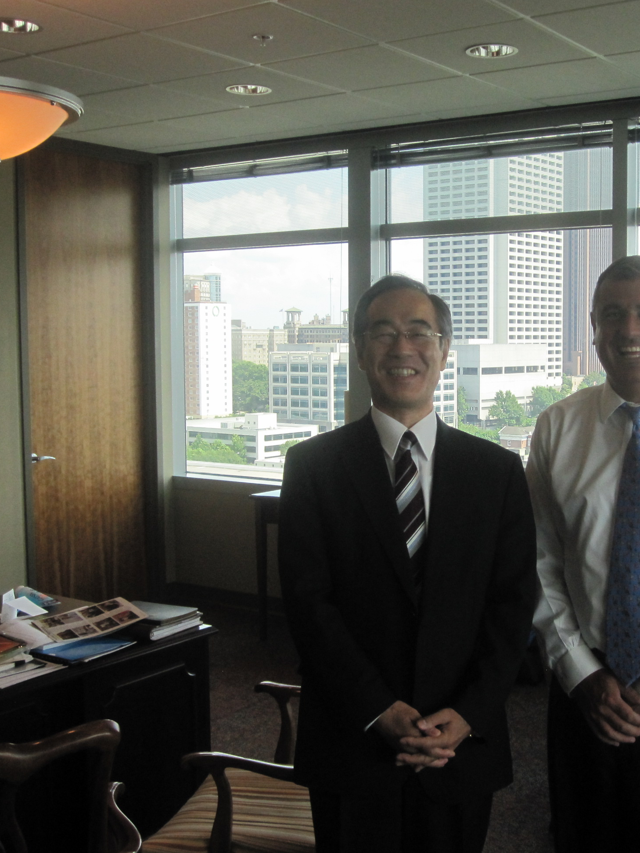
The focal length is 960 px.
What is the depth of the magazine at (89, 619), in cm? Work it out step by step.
Edge pixels: (42, 632), (138, 608)
True size ≈ 29.5 cm
Apparent size = sqrt((138 - 42)^2 + (632 - 608)^2) = 99 px
Depth = focal length * true size / apparent size = 960 * 29.5 / 99 = 286.1 cm
